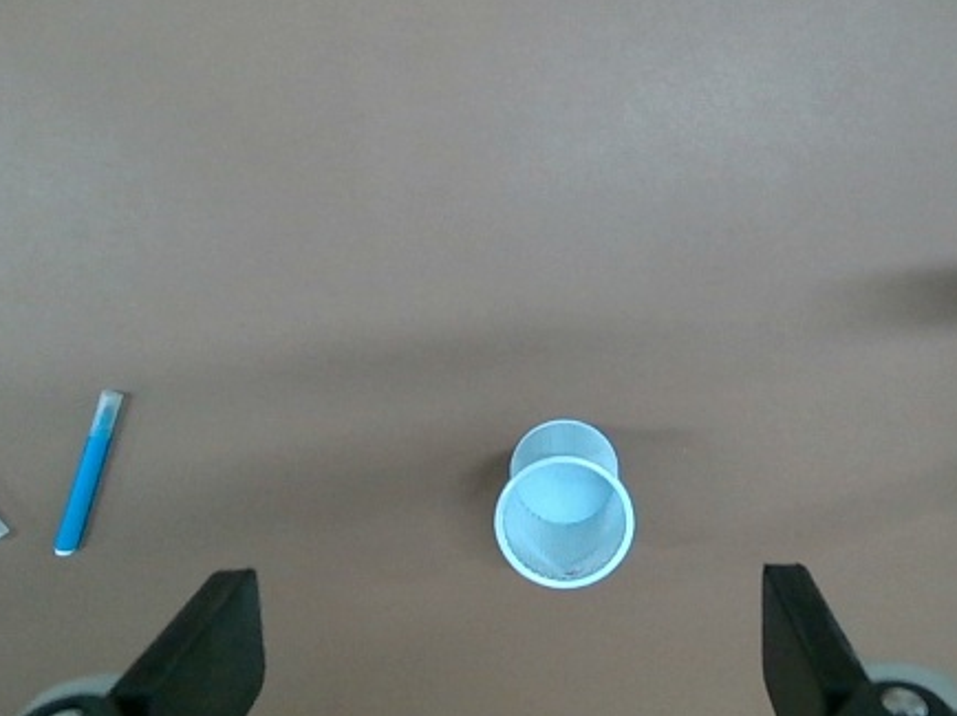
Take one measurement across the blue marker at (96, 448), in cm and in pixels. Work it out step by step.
Actual size ≈ 13.5 cm
Edge pixels: (63, 557), (115, 390)
Size in the image = √((115 − 63)² + (557 − 390)²) = 175 px
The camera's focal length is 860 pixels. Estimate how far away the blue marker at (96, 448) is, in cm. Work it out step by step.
Distance from the camera = focal length × actual size ÷ size in the image = 860 × 13.5 ÷ 175 = 66.3 cm
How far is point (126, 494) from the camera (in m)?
0.66
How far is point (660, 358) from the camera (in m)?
0.64
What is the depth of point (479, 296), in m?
0.64
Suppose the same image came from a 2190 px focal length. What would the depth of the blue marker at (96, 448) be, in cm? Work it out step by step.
Distance from the camera = focal length × actual size ÷ size in the image = 2190 × 13.5 ÷ 175 = 168.9 cm
